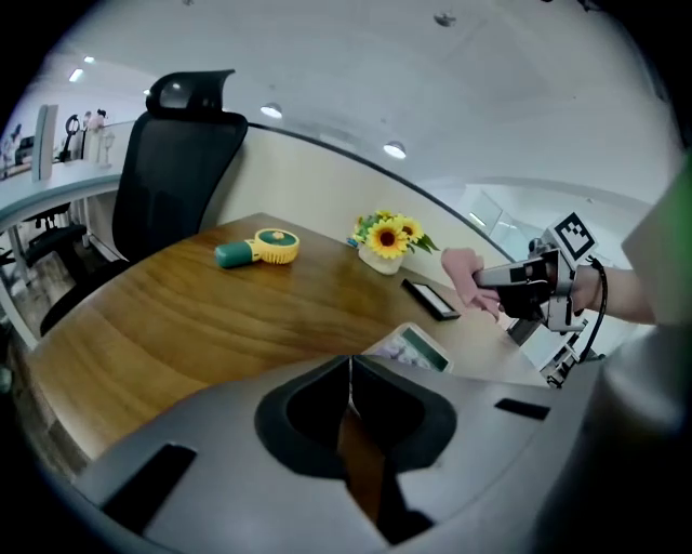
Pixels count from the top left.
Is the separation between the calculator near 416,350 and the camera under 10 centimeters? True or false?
False.
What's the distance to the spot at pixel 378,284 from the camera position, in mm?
Its depth is about 388 millimeters.
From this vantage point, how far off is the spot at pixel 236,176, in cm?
The depth is 43.8 centimeters.
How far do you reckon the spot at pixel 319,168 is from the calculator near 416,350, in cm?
Somewhere around 53.4 centimeters.
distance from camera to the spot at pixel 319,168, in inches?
The spot at pixel 319,168 sits about 17.7 inches away.
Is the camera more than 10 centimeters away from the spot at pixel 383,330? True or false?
True.
